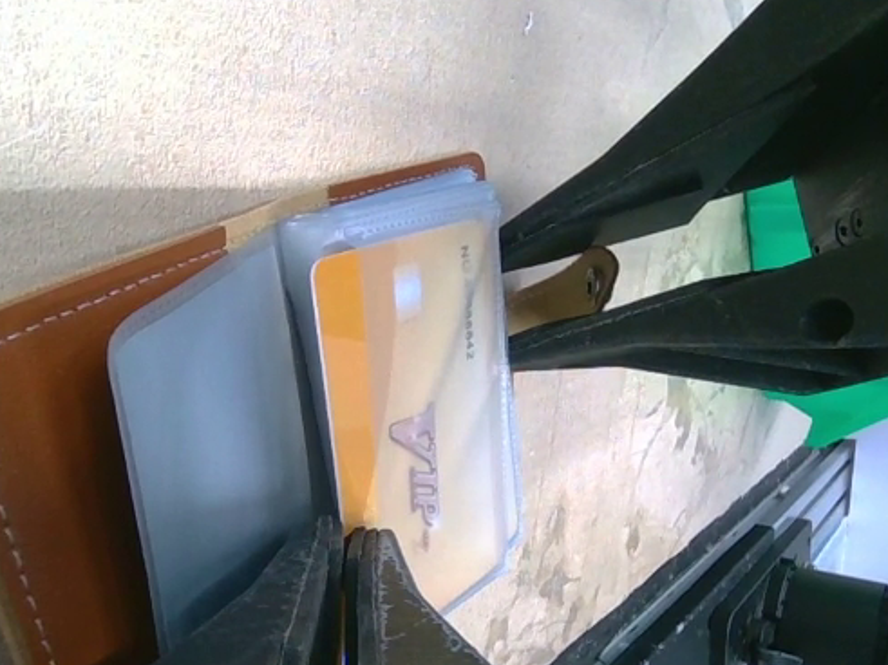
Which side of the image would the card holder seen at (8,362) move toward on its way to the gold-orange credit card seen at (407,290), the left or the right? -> right
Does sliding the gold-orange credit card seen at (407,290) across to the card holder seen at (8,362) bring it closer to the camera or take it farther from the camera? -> closer
